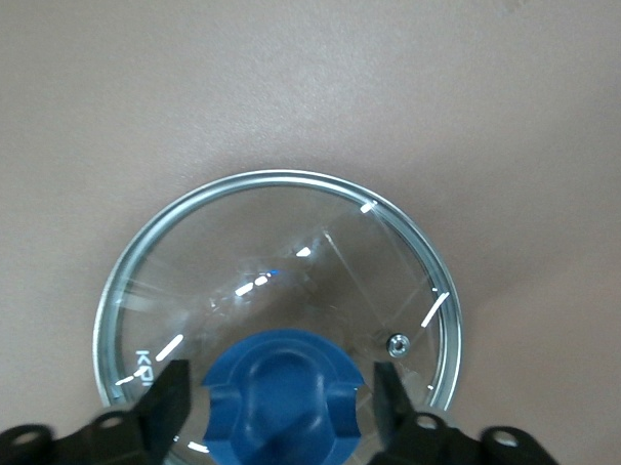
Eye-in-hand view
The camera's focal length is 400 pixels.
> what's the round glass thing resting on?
a plain beige-grey surface
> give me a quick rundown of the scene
A clear round glass lid with a blue knob and a small metal vent lies on a plain beige-grey surface. Two black gripper fingers come in from the bottom corners, on either side of the knob. Bright light reflections show on the glass.
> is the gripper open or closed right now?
It's open, with a wide gap between the two black fingers.
